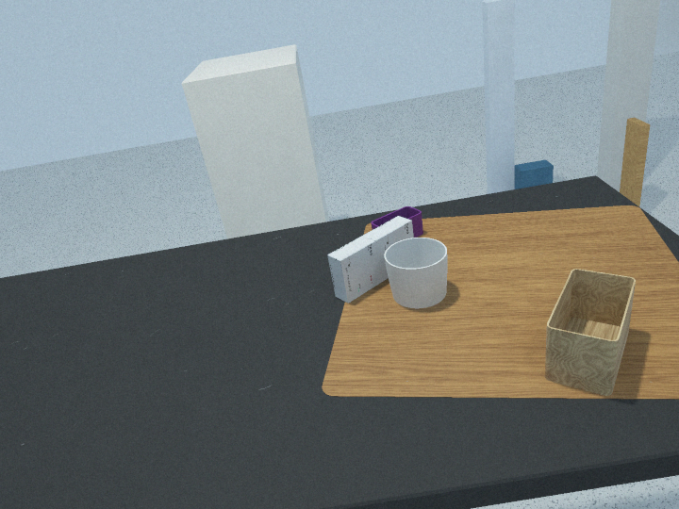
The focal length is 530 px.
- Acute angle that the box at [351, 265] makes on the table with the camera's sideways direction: 40 deg
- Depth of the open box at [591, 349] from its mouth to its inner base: 0.061 m
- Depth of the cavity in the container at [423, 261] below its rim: 0.052 m
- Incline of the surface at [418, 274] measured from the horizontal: 88 deg
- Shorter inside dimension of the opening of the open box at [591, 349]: 0.055 m
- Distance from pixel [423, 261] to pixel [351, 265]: 0.097 m
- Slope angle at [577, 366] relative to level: 90 deg
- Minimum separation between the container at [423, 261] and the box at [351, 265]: 0.018 m
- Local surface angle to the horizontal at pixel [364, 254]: 90 deg
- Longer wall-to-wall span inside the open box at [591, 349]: 0.102 m
